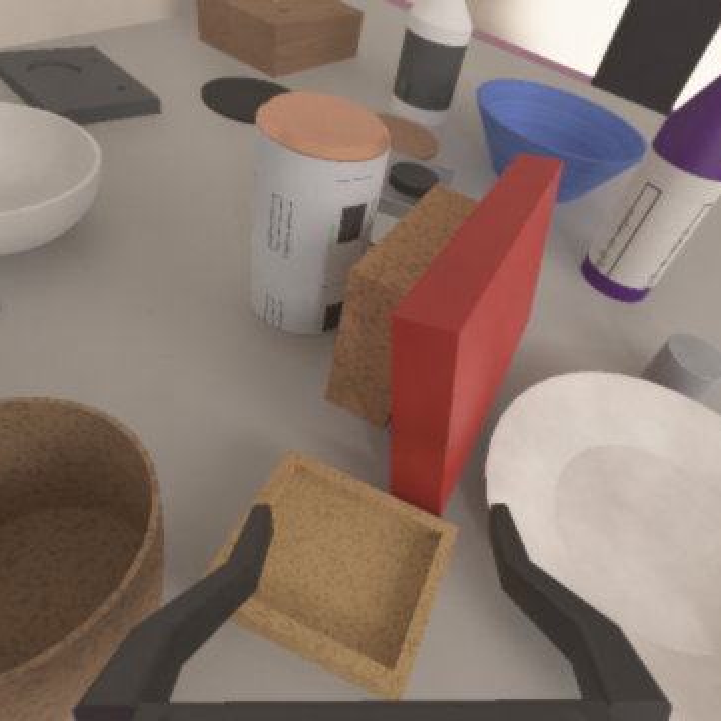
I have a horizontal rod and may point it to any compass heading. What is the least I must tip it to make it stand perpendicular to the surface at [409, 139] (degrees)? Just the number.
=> 90
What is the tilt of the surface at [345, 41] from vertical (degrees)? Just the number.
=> 0
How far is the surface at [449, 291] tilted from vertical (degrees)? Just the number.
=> 77
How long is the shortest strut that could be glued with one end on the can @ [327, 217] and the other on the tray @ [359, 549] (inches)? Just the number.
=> 3.5
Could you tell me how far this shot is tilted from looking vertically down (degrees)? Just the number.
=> 44
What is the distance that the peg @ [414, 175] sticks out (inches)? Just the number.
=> 0.4
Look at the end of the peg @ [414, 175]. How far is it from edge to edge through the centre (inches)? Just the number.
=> 1.7
